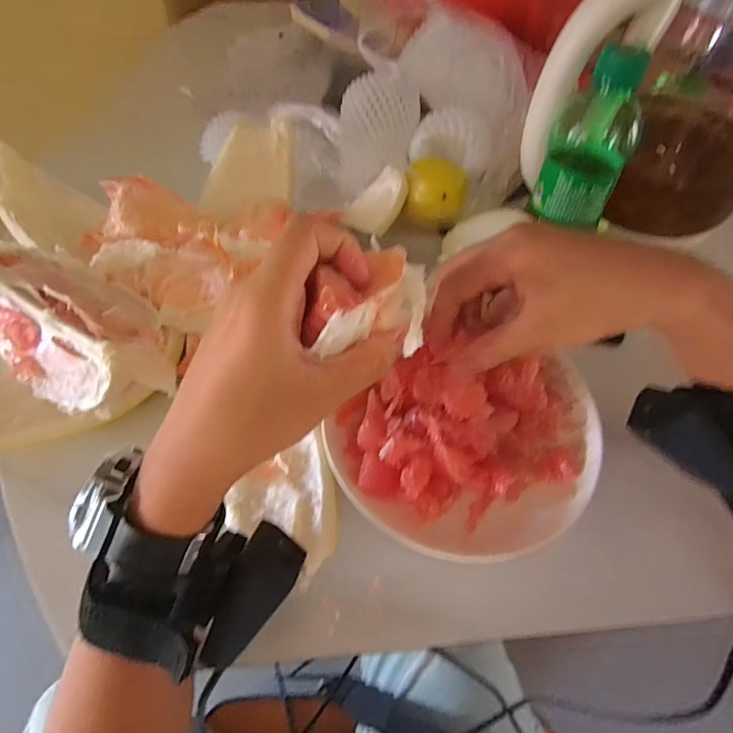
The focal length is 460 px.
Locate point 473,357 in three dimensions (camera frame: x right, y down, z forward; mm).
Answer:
(58, -5, 247)

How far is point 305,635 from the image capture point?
258 mm

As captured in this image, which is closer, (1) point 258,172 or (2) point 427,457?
(2) point 427,457

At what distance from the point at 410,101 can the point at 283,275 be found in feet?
1.14

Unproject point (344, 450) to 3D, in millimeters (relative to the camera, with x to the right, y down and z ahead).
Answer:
(-14, 54, 297)

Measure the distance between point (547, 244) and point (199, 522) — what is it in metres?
0.20

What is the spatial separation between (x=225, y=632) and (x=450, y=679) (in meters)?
0.33

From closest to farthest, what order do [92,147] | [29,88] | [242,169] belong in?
[242,169] < [29,88] < [92,147]

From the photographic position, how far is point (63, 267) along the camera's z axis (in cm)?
32.9

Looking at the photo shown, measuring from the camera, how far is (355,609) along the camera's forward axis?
26.9 cm

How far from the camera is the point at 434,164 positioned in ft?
1.27

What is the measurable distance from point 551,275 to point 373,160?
26.8cm

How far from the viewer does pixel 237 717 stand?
0.50 metres

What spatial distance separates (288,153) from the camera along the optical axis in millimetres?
410

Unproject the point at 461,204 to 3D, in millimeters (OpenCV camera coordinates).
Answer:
(83, -142, 401)

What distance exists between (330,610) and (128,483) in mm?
140

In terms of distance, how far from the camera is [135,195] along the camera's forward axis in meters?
0.35

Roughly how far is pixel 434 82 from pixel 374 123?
82 millimetres

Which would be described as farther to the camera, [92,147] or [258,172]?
[92,147]

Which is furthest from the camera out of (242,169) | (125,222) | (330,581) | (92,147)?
(92,147)

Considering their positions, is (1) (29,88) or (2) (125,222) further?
(1) (29,88)

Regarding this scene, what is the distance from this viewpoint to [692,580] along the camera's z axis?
0.28 metres

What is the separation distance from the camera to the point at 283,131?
1.326ft
